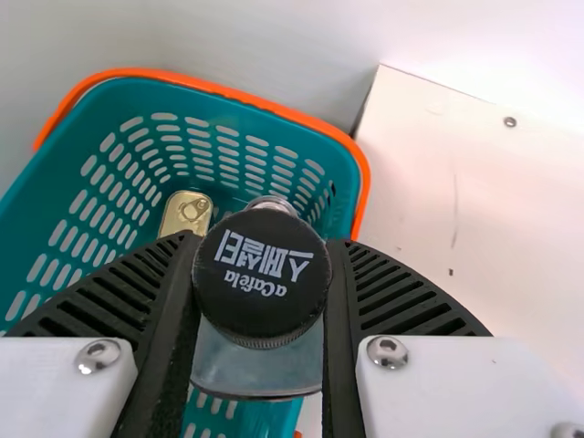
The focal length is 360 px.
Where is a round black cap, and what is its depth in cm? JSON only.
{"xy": [262, 273], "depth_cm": 10.1}
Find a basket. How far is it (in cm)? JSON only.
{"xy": [137, 136], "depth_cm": 38.3}
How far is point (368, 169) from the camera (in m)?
0.311
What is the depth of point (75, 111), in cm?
30.2
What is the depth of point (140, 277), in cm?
9.8
